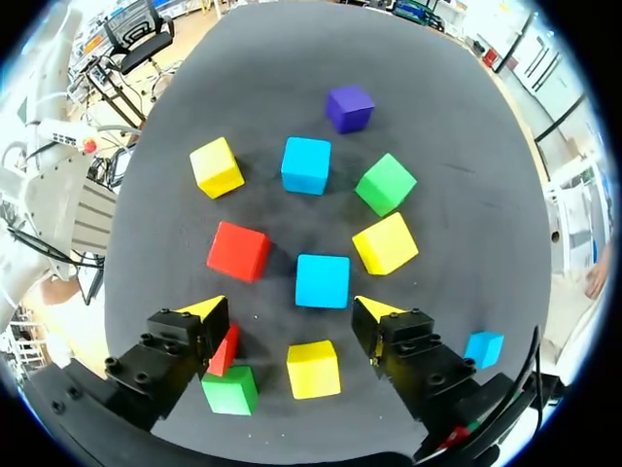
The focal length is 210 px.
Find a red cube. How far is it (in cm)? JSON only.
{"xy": [240, 251], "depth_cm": 11.6}
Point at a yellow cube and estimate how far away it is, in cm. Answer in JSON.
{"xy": [386, 244], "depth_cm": 11.5}
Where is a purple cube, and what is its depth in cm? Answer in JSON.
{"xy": [349, 108], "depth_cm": 14.0}
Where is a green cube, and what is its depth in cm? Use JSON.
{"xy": [386, 184], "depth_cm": 12.5}
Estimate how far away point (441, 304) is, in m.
0.132
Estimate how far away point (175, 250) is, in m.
0.147
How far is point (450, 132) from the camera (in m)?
0.169
